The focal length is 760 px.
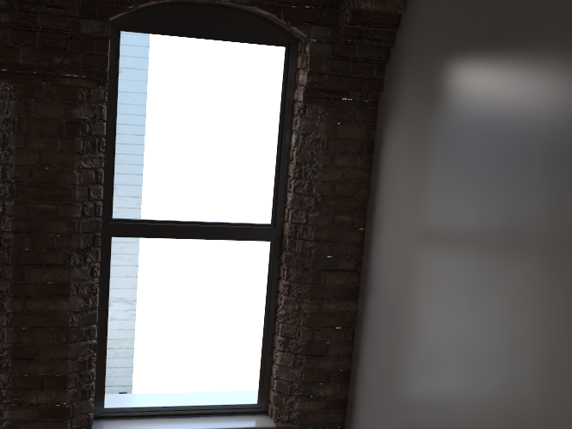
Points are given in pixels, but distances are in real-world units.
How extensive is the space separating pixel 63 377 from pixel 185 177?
1.15 meters

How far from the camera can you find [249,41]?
382 centimetres

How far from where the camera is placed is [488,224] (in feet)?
9.11

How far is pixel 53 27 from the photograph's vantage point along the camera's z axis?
3329mm

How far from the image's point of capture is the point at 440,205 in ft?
10.3

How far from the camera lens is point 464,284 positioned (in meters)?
2.93

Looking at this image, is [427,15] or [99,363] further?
[99,363]

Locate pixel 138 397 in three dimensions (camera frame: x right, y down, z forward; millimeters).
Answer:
(-775, 965, 4008)

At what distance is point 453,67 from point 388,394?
5.07 feet

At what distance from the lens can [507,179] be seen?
2660 mm

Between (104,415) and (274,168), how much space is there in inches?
61.5

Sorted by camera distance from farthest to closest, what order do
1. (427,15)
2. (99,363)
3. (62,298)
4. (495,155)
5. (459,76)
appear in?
(99,363), (62,298), (427,15), (459,76), (495,155)

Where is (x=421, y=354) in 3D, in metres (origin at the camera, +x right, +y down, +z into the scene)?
(0.58, 0.60, 3.27)

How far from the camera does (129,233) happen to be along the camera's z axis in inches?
151

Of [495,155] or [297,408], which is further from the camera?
[297,408]

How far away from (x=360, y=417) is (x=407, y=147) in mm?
1434

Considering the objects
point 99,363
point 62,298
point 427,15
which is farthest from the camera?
point 99,363

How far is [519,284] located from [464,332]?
1.38 feet

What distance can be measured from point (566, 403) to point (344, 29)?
204 cm

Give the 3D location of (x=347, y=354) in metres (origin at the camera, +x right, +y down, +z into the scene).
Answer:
(0.33, 0.75, 4.07)

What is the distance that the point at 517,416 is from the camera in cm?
255

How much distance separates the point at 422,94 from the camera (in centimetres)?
336
